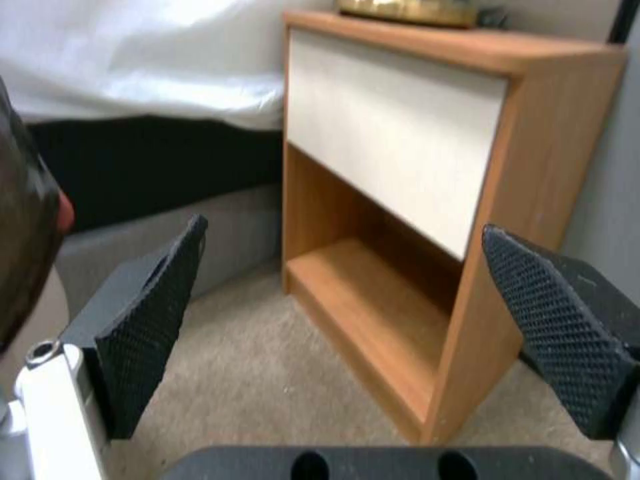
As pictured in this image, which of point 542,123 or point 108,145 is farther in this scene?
point 108,145

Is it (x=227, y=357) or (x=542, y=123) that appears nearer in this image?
(x=542, y=123)

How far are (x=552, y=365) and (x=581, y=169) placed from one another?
487 millimetres

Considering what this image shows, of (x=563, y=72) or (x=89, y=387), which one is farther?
(x=563, y=72)

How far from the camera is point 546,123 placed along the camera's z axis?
1.038ft

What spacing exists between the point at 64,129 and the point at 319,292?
0.425 meters

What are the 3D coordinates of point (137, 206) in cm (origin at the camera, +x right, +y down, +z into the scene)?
(-29.2, -4.1, 52.2)

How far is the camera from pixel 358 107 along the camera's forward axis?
0.395 meters

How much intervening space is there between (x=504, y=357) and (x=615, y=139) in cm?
28.6

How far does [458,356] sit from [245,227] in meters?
0.471

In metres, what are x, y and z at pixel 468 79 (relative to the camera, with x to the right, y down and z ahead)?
(0.130, -0.107, 0.286)

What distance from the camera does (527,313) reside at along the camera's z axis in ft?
0.330

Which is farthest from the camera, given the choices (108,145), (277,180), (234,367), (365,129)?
(277,180)

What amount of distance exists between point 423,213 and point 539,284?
0.266 m

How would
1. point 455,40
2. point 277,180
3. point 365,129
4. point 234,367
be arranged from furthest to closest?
point 277,180 → point 234,367 → point 365,129 → point 455,40

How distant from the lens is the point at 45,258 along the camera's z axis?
18.7 centimetres

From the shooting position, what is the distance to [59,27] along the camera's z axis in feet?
1.230

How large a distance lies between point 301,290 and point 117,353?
22.23 inches

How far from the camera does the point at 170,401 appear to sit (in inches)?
19.86

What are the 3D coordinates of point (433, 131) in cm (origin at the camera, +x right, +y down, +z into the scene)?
(11.2, -8.1, 32.3)

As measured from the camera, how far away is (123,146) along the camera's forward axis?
48.0cm

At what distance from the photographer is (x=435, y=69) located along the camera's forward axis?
0.306 meters

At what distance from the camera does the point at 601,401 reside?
7.5 centimetres
